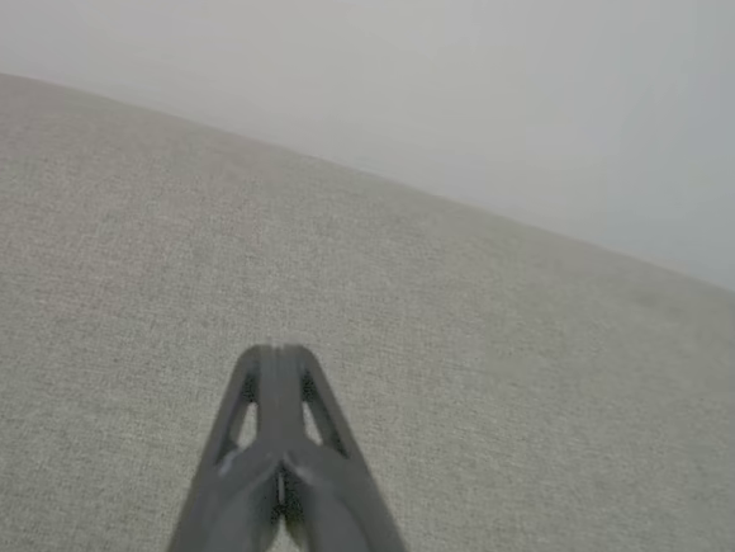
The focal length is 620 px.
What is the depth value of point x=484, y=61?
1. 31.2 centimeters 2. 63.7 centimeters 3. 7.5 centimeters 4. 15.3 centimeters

2

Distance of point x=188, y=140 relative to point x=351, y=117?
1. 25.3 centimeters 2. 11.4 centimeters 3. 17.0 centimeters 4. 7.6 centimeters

1

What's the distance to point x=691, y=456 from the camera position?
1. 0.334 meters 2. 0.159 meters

1

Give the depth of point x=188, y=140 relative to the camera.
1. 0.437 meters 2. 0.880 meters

1

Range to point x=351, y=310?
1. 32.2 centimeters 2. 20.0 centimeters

1

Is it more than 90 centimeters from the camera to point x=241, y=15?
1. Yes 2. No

2

